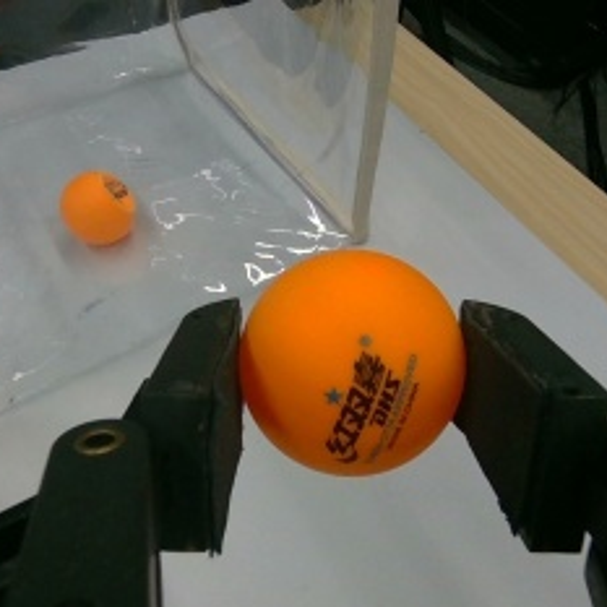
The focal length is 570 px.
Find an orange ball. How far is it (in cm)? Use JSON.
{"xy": [95, 201], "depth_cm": 30.4}
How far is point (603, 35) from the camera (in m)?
1.452
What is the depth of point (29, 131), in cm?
37.9
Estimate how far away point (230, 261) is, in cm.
33.1
